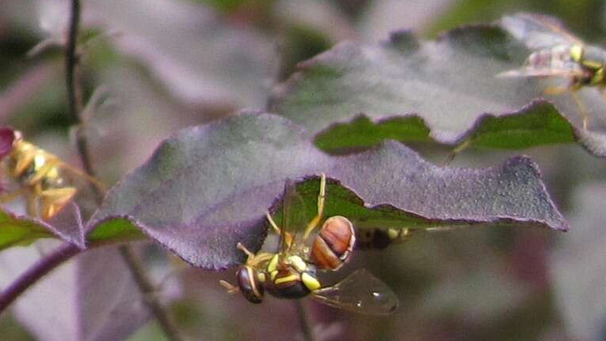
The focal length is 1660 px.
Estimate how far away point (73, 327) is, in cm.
10.7
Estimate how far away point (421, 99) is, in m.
0.093
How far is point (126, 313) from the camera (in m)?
0.104
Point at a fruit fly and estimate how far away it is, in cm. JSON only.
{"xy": [310, 262], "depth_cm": 9.1}
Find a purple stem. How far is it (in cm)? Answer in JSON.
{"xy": [25, 284], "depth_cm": 8.7}
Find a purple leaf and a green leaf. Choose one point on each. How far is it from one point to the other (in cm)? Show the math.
Purple leaf: pixel (487, 101), depth: about 9.3 cm
Green leaf: pixel (272, 153), depth: about 8.3 cm
Gap across the image: about 1.2 cm
Depth gap = 9.3 - 8.3 = 1.0 cm
Distance = sqrt(gap across the image^2 + depth gap^2) = sqrt(1.2^2 + 1.0^2) = 1.6 cm
